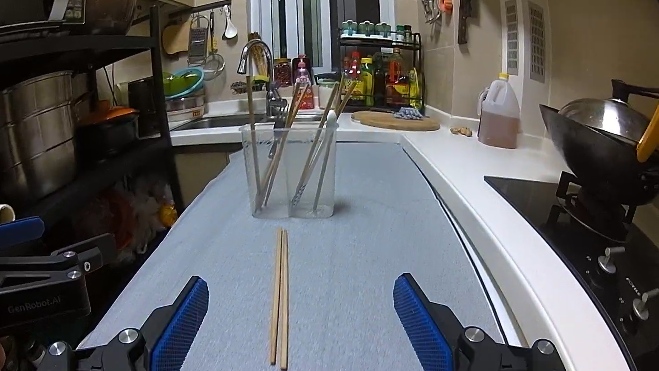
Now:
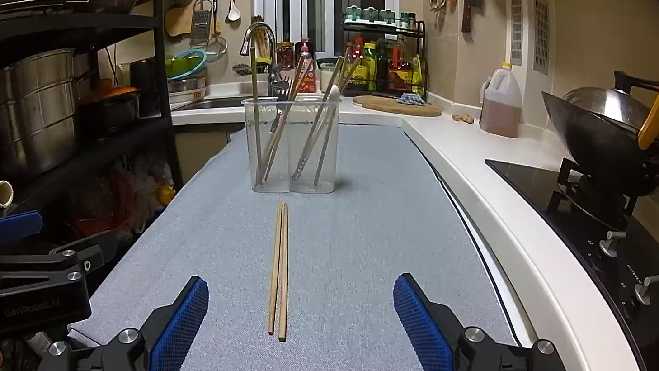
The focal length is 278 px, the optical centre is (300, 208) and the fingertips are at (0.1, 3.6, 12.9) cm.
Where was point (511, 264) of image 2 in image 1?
[509, 288]
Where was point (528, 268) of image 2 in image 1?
[525, 292]
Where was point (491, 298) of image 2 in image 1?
[489, 321]
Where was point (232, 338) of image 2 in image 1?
[235, 368]
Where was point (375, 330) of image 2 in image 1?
[373, 358]
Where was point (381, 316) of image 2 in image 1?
[379, 344]
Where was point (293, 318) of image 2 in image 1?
[294, 349]
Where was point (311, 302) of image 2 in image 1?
[311, 331]
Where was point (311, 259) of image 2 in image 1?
[310, 287]
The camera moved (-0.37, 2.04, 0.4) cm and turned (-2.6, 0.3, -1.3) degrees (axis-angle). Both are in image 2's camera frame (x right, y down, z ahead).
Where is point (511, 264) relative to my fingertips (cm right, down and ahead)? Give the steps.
Same point in image 1: (509, 288)
Lens distortion: too large to triangulate
Estimated depth ≈ 24.3 cm
Right of the camera ≈ 24.0 cm
Down from the camera ≈ 6.3 cm
From the fingertips = (right, down, depth) − fingertips = (24.0, 6.3, 24.3) − (0.1, 3.6, 12.9) = (23.9, 2.7, 11.4) cm
Is that point where the fingertips would close? no
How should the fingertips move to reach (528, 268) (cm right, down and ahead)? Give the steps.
Same point in image 1: (525, 292)
Lens distortion: too large to triangulate
Estimated depth ≈ 21.2 cm
Right of the camera ≈ 23.8 cm
Down from the camera ≈ 6.2 cm
From the fingertips = (right, down, depth) − fingertips = (23.8, 6.2, 21.2) − (0.1, 3.6, 12.9) = (23.7, 2.6, 8.3) cm
Is that point where the fingertips would close? no
